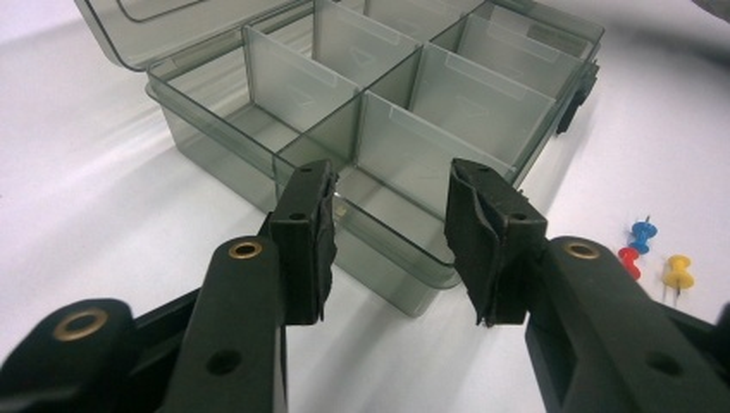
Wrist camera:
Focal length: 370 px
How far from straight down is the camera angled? 39 deg.
